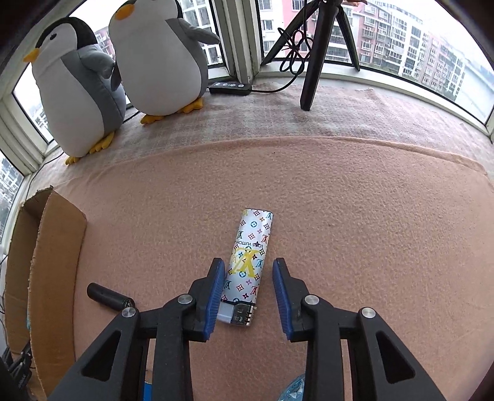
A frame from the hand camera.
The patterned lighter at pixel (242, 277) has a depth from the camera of 0.12 m.
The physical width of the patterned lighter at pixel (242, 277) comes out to 0.02 m.
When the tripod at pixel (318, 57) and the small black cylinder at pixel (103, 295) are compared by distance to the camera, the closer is the small black cylinder.
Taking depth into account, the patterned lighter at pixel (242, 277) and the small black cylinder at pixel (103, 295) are 0.12 m apart.
